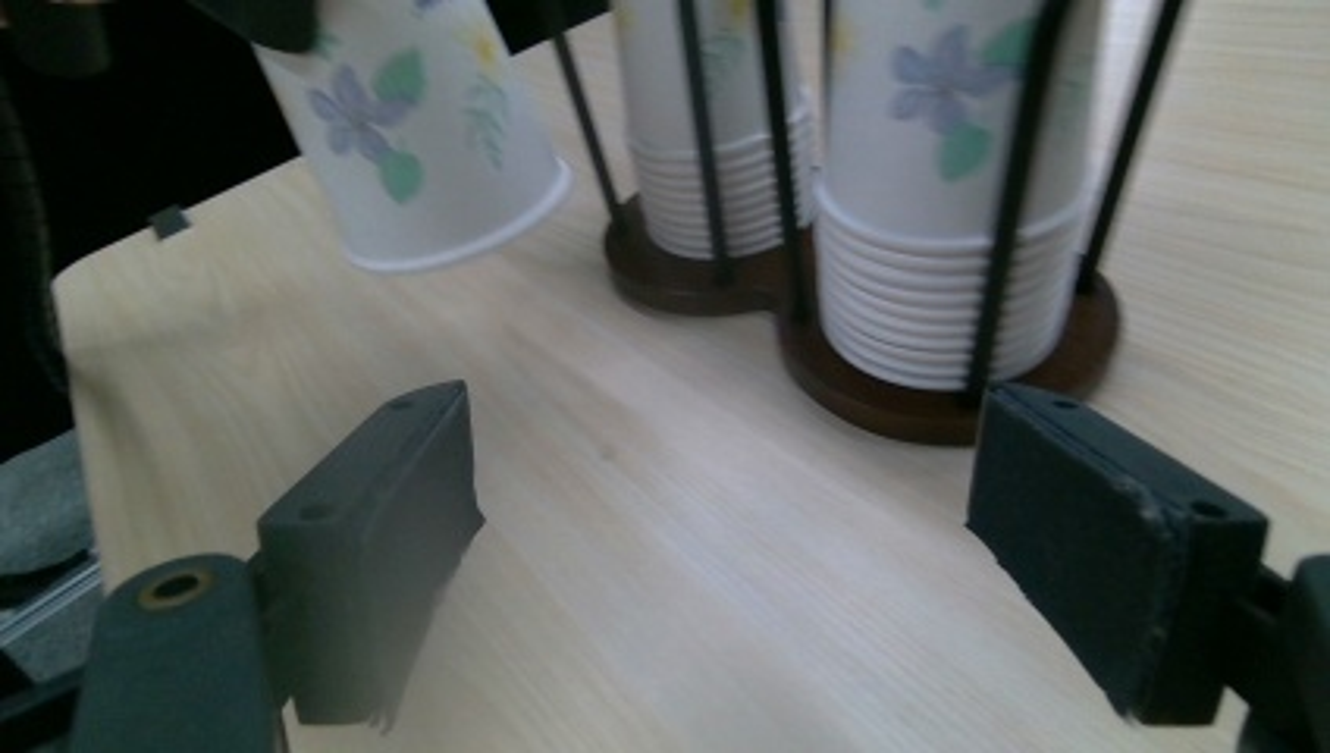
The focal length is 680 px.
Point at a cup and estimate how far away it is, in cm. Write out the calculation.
Location: (428, 149)
Edge pixels: (310, 168), (516, 75)
Size in pixels = √((516 - 310)² + (168 - 75)²) = 226 px
Real size ≈ 5.8 cm
Depth = focal length · real size / size in pixels = 680 · 5.8 / 226 = 17.5 cm
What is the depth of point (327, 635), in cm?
6.4
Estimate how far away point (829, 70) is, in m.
0.171
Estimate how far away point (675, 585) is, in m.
0.186
